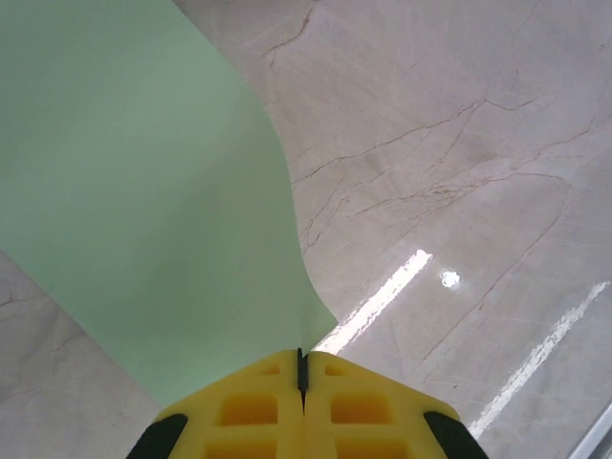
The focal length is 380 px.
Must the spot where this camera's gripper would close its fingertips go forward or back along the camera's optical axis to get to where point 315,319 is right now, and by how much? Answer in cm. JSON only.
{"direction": "forward", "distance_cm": 6.1}

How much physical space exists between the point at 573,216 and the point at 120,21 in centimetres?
22.0

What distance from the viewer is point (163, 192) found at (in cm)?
14.0

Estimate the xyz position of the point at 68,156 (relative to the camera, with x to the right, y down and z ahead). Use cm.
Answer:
(-8.2, -2.6, 13.1)

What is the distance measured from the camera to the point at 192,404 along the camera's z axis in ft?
0.217

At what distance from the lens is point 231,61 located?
0.145 metres

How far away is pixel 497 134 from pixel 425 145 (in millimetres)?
40

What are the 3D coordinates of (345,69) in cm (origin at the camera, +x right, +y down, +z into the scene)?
(1.9, -6.7, 15.6)

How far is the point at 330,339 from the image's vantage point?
0.507 feet

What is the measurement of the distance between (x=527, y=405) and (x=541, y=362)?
22 millimetres

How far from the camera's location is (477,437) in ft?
0.564

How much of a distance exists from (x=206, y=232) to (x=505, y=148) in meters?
0.143

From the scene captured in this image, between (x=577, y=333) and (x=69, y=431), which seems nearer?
(x=69, y=431)

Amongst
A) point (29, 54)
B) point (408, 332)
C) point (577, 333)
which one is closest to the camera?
point (29, 54)

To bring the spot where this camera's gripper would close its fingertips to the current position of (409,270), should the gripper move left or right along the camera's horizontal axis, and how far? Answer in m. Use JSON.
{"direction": "right", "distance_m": 0.047}

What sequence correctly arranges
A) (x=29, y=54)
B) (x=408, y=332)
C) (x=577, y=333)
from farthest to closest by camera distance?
(x=577, y=333) > (x=408, y=332) > (x=29, y=54)

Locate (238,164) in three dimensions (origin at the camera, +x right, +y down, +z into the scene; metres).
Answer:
(-0.024, -0.026, 0.146)

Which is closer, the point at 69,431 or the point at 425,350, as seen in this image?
the point at 69,431

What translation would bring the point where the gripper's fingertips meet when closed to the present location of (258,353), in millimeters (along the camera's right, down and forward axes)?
(-17, 13, 55)

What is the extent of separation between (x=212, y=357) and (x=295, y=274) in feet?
0.147

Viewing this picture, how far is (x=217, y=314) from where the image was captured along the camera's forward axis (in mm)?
144

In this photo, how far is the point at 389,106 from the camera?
161 mm

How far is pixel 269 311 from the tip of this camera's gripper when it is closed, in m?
0.058

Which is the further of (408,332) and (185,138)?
(408,332)

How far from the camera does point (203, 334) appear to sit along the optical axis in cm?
14.3

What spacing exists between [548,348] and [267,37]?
19.4 centimetres

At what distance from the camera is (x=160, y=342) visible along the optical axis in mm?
139
